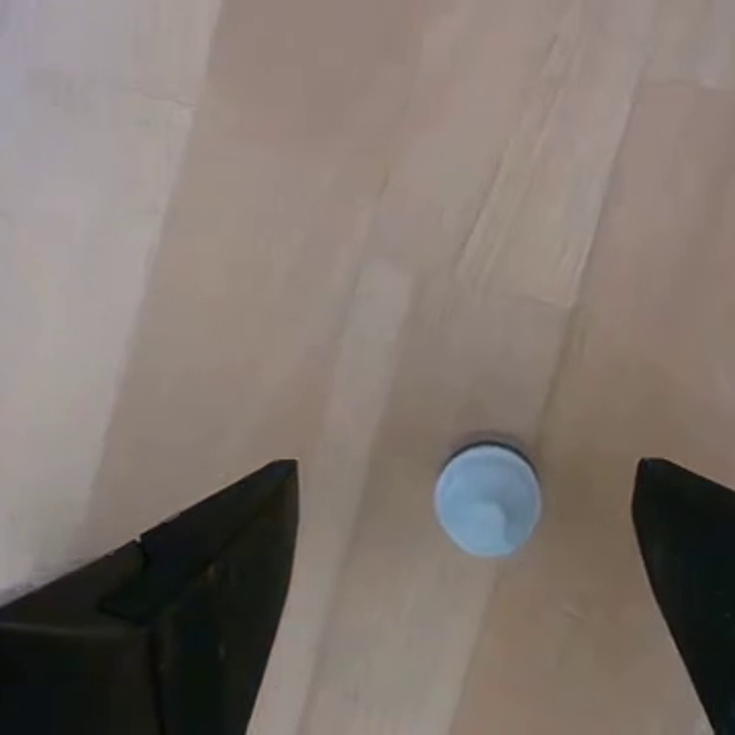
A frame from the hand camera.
Operator: The distance from the gripper fingertips to the tiny food coloring bottle near (488,501) is what?
Robot: 0.4 cm.
